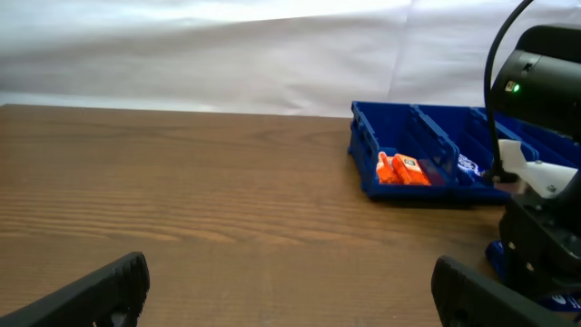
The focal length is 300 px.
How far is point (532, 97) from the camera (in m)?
0.20
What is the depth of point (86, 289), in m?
0.07
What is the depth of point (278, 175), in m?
0.43
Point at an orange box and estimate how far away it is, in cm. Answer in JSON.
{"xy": [406, 164], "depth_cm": 39.0}
